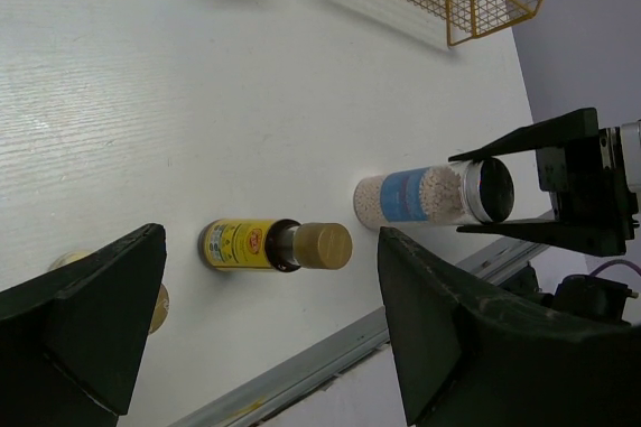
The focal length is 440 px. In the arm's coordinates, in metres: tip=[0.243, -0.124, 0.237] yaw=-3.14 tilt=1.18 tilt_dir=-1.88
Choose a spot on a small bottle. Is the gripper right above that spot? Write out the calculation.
Small bottle: pixel (232, 244)
Where the gripper would land: (102, 252)
Gap right in the picture ≈ 0.078 m
Gap up in the picture ≈ 0.006 m
Picture right, in the arm's axes = (cos(yaw), sin(yaw)) = (cos(-3.14), sin(-3.14)) = (-1.000, -0.002)
Picture up, in the arm's axes = (-sin(yaw), cos(yaw)) = (0.002, -1.000)
Move = gap right × picture right + gap up × picture up = 0.078 × (-1.000, -0.002) + 0.006 × (0.002, -1.000) = (-0.078, -0.006) m
New position = tip + move = (0.243, -0.124) + (-0.078, -0.006) = (0.165, -0.130) m
Length of the move = √((-0.078)² + (-0.006)²) = 0.078 m
Lined up (within 0.02 m)? 0.078 ≥ 0.02, so no
